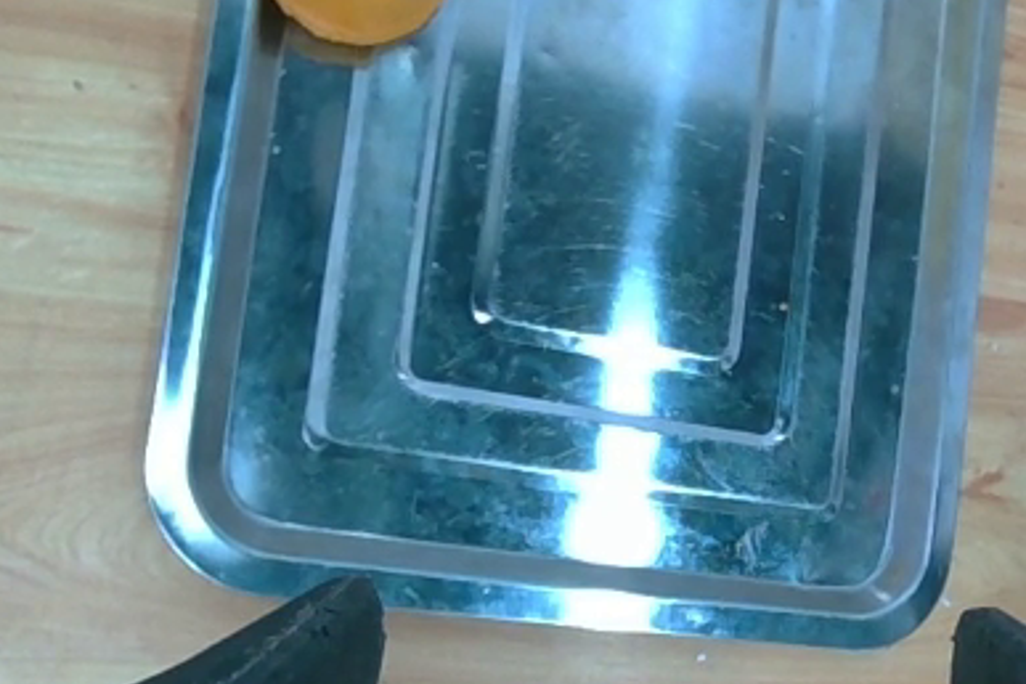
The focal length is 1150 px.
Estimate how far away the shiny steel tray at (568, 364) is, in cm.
37.7
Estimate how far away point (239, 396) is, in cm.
32.7
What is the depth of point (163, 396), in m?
0.317
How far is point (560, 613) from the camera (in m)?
0.352
